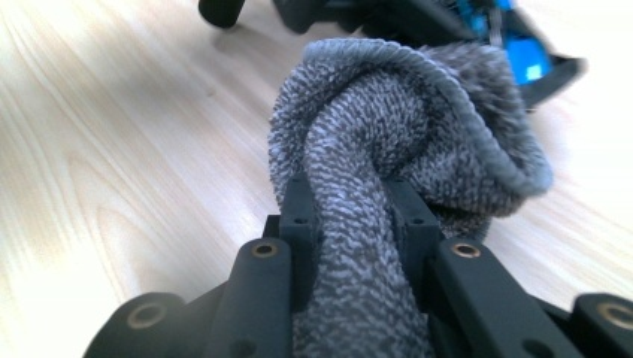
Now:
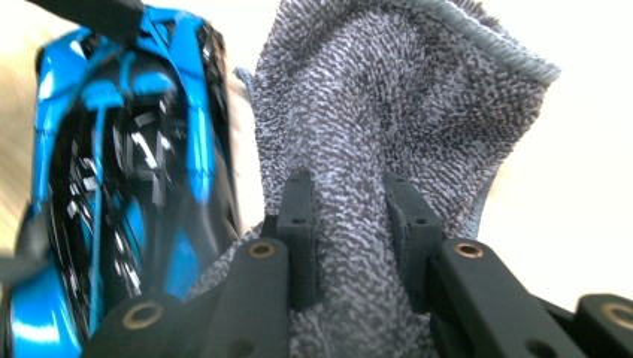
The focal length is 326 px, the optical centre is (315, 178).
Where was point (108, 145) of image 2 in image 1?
out of view
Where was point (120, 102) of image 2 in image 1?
out of view
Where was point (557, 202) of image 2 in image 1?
out of view
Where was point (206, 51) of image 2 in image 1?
out of view
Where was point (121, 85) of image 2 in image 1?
out of view
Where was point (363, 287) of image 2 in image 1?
moved
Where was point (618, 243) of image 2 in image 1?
out of view
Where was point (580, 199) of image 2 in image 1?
out of view
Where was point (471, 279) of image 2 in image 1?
on the gripper
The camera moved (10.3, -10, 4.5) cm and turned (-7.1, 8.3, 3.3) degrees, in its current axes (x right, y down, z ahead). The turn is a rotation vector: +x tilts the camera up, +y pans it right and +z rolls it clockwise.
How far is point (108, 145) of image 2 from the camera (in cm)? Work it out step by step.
Same point in image 1: out of view, so can't triangulate
Depth by eye ≈ 9.8 cm
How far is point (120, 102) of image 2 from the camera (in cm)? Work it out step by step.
Same point in image 1: out of view, so can't triangulate
Depth by eye ≈ 10.4 cm
